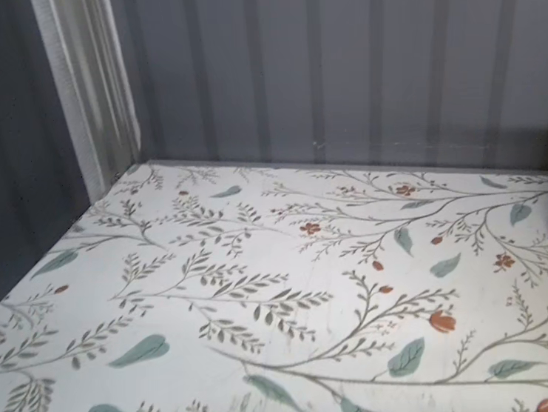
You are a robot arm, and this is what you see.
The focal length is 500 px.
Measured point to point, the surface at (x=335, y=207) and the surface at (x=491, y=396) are 19.3 centimeters apart.
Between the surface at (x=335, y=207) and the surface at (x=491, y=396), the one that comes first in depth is the surface at (x=491, y=396).
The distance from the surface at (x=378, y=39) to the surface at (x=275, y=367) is 28.8 centimeters.
